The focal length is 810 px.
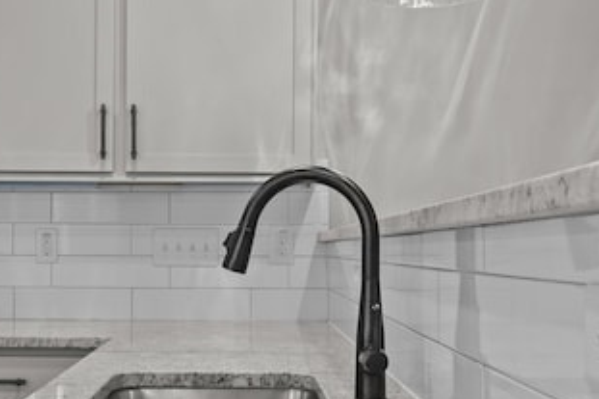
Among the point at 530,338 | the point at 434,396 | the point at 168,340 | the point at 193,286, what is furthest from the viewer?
the point at 193,286

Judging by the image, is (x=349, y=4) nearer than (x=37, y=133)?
No

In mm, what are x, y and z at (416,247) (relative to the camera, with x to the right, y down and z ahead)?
(171, 72, 1209)

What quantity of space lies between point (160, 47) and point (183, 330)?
0.85m

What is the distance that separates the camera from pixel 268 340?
217 cm

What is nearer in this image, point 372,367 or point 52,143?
point 372,367

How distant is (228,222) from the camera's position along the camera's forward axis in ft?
8.80

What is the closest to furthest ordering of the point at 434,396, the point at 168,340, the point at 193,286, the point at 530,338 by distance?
the point at 530,338 < the point at 434,396 < the point at 168,340 < the point at 193,286

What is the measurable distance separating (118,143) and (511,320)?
70.4 inches

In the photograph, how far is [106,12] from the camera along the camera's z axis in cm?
238

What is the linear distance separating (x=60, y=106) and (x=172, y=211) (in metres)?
0.53

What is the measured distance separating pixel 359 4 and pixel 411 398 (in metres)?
1.86

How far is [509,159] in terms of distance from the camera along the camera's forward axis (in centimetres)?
255

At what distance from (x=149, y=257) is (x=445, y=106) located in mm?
1101

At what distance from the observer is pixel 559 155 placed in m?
2.37

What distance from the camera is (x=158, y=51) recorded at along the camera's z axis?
2389 millimetres

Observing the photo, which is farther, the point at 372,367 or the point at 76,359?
the point at 76,359

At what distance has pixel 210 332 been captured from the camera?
2350 millimetres

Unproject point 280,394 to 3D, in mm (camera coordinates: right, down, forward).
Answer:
(-37, 362, 1488)

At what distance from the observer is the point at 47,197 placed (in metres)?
2.65

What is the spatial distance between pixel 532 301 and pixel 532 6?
6.40ft

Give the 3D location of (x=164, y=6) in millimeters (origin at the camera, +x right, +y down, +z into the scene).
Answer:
(-403, -572, 2397)

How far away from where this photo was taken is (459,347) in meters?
0.96
